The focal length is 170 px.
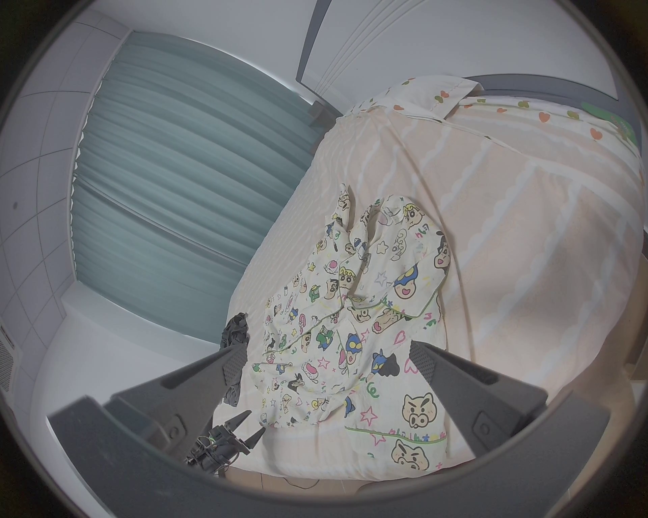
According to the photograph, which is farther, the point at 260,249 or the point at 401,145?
the point at 260,249

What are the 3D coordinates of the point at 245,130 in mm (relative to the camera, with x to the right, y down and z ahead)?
(-665, -1102, 1200)

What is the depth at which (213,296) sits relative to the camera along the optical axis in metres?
1.92

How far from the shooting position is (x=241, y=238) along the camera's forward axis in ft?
5.55

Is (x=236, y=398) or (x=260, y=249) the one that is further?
(x=260, y=249)

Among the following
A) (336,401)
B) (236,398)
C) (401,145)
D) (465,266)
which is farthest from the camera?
(236,398)

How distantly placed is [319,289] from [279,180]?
141.9cm

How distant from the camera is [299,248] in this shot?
2.192ft

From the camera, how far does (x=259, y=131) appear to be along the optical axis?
1.25m

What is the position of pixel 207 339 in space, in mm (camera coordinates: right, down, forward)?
(-1783, 1225, 2243)

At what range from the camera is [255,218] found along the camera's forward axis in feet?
5.35

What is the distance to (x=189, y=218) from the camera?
4.658 ft

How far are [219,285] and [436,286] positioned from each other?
7.161ft

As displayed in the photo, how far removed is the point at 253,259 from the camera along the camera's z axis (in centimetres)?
145.9

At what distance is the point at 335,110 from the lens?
0.99 metres

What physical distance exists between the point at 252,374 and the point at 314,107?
1.66 metres

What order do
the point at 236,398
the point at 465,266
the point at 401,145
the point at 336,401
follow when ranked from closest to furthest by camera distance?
the point at 465,266, the point at 336,401, the point at 401,145, the point at 236,398

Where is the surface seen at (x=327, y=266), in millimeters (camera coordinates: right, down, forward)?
(11, 17, 432)

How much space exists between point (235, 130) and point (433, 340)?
1.78 m

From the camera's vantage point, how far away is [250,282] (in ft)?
3.94

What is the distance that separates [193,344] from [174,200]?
2.09 m

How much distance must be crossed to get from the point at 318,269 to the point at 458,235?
1.081 ft

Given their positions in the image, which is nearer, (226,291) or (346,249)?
(346,249)
